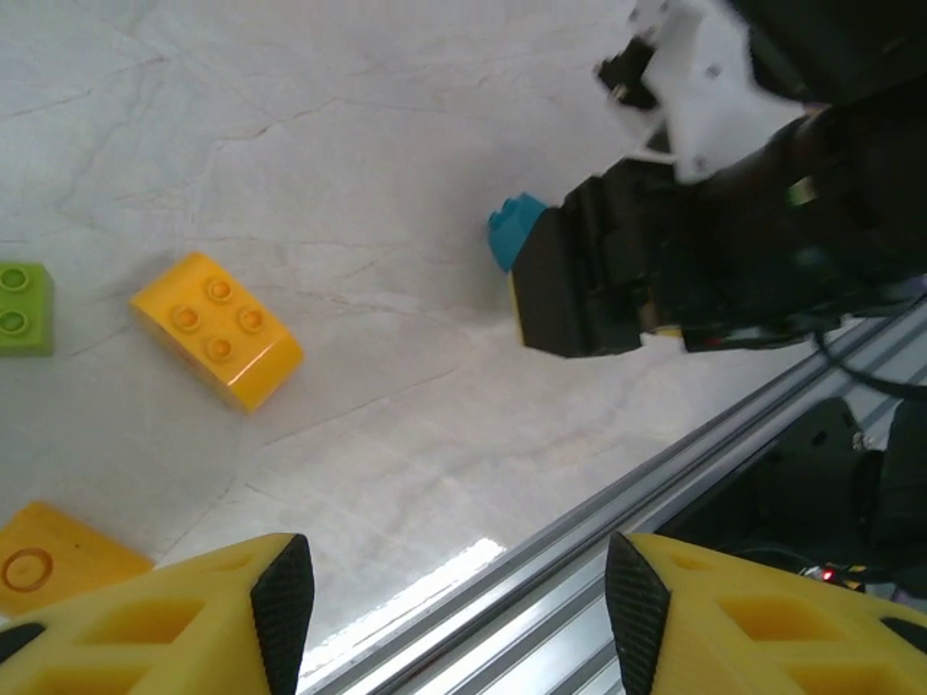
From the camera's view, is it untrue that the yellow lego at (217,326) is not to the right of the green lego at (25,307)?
yes
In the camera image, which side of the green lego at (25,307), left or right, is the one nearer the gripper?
right
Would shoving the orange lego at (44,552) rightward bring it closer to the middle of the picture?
yes
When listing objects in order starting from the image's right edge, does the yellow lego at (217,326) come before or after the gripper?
after
